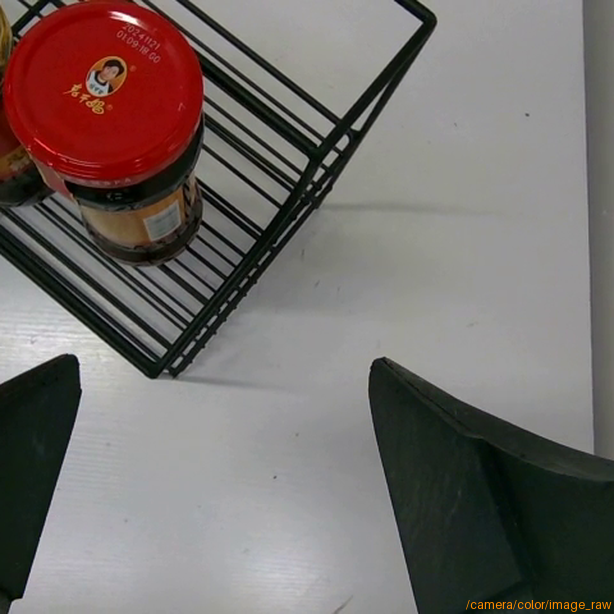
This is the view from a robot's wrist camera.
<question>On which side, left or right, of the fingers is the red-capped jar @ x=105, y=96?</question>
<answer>left</answer>
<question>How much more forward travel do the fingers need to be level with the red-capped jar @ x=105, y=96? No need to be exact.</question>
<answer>about 8 centimetres</answer>
